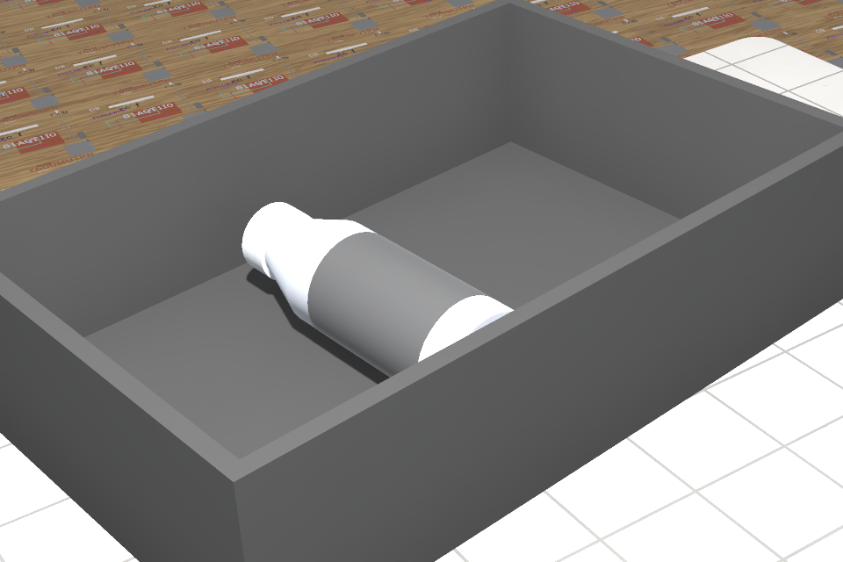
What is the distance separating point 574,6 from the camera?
2.76 m

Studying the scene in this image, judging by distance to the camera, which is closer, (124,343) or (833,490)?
(833,490)

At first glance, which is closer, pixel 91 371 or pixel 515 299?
pixel 91 371

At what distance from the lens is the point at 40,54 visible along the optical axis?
2.67 meters

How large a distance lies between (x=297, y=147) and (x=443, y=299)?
0.453 feet

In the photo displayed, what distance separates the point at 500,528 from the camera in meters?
0.51

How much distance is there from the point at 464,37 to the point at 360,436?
293 millimetres

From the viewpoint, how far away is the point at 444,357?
463 mm

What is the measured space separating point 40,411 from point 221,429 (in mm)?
68

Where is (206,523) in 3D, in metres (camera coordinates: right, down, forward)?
(-0.063, 0.071, 0.443)

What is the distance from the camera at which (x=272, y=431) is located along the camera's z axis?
1.813 feet

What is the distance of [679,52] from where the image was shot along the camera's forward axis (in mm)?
2570

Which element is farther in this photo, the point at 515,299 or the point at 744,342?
the point at 515,299

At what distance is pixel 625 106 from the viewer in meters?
0.67

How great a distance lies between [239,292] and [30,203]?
10.2 cm

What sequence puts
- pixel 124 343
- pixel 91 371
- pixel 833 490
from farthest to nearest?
pixel 124 343 → pixel 833 490 → pixel 91 371

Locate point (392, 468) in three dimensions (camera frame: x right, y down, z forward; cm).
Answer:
(-0.9, 5.7, 46.2)

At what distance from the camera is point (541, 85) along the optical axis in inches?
27.80

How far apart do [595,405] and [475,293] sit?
0.198ft

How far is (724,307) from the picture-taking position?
0.56m

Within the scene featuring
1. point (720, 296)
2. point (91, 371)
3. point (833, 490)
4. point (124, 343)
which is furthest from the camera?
point (124, 343)

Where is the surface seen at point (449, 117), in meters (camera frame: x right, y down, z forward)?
(0.013, -0.076, 0.703)

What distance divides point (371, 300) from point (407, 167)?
15.5 cm
